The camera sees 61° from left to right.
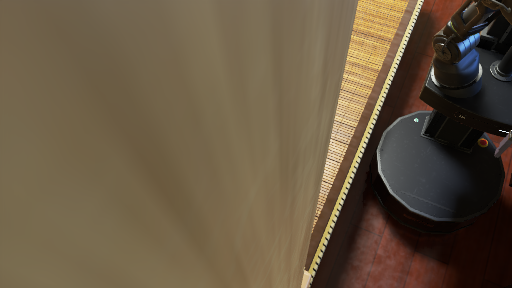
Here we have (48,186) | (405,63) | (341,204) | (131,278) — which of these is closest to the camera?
(48,186)

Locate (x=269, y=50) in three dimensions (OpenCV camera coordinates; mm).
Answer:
(4, -30, 137)

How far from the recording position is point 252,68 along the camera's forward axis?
0.419 feet

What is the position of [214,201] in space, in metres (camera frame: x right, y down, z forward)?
(-0.013, 0.019, 0.141)

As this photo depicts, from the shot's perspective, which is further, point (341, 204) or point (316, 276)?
point (316, 276)

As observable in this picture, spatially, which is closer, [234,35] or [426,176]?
[234,35]

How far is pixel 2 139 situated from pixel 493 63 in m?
1.70

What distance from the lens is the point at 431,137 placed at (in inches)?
82.91

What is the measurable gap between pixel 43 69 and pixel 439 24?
3.07m

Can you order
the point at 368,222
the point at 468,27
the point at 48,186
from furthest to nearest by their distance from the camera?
the point at 368,222, the point at 468,27, the point at 48,186

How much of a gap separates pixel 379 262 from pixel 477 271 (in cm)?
45.5

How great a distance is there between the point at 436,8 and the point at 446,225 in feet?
5.12

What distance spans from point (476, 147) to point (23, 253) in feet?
7.54

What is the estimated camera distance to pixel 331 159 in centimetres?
187.7

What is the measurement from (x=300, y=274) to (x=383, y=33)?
1.65 metres

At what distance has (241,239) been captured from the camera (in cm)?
20.3

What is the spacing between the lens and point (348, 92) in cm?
203.4

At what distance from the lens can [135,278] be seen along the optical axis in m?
0.10

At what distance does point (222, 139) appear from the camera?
0.13 m

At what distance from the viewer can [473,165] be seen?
6.689 feet

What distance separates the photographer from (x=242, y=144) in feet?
0.48

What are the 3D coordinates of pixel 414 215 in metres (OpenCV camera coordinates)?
(0.725, 0.327, 1.979)

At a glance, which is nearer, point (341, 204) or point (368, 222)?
point (341, 204)
